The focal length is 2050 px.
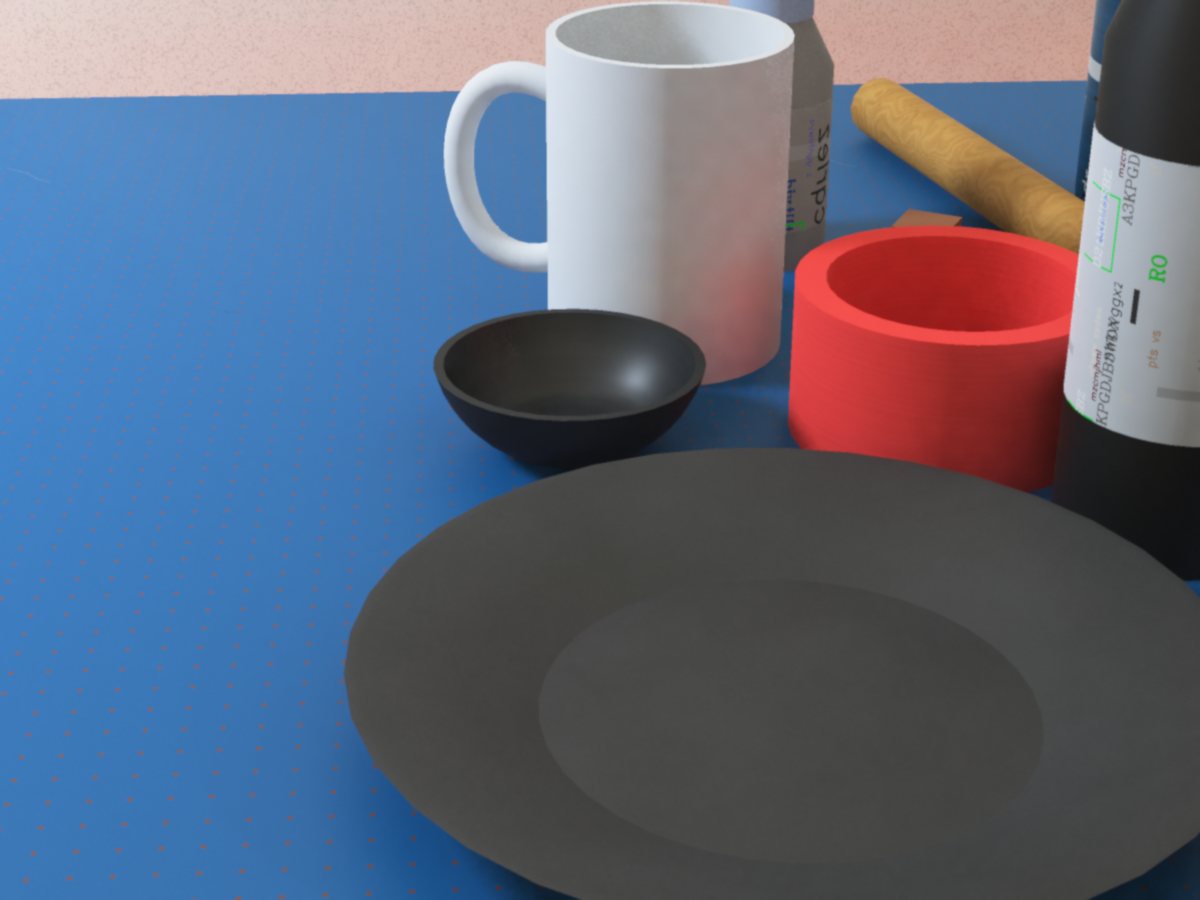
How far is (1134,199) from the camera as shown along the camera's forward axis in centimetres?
51.2

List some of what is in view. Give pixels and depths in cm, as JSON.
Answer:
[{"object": "plate", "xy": [786, 684], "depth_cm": 49.5}]

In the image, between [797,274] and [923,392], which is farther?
[797,274]

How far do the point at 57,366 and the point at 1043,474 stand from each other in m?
0.317

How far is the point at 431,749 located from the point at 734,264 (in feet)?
0.799

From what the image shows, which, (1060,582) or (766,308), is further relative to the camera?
(766,308)

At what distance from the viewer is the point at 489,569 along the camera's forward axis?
52.3 cm

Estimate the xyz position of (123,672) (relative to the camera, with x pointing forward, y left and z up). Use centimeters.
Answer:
(50.7, 11.8, -5.5)

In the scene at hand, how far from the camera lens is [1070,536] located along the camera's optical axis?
0.532 m

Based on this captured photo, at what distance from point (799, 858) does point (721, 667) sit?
7.6cm

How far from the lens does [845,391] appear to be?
0.591 metres

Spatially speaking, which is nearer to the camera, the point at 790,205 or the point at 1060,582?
the point at 1060,582

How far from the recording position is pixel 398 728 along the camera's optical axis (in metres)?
0.454

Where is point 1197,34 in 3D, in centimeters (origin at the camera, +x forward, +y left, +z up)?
(48.9, -14.2, 9.9)

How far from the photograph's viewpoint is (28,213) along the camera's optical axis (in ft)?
2.619

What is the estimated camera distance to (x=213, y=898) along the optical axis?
429 millimetres

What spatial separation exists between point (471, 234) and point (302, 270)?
0.288ft

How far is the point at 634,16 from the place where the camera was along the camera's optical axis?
2.222ft
